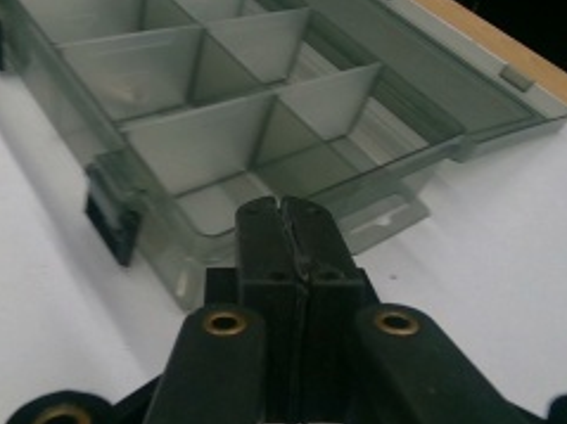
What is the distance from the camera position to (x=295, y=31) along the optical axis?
25.3 centimetres

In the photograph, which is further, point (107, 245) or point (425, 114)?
point (425, 114)

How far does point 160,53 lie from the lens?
0.205 m

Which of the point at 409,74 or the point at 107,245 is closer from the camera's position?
the point at 107,245

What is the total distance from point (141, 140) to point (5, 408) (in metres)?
0.086

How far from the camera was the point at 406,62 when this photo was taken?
32.8cm

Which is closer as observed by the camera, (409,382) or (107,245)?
(409,382)

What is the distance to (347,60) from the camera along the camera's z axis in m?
0.247

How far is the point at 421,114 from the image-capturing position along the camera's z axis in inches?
8.63

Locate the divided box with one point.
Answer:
(207, 100)

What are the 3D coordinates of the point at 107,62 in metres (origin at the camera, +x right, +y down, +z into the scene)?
(-0.068, -0.058, 0.192)

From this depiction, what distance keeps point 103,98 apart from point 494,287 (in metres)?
0.175

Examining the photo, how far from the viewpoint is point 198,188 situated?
20.4 centimetres

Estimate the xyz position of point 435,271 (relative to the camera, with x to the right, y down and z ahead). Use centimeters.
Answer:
(6.0, 2.4, 21.3)

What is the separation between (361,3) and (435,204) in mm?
190

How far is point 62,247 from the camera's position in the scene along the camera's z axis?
0.556 feet

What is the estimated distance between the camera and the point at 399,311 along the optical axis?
0.075 metres
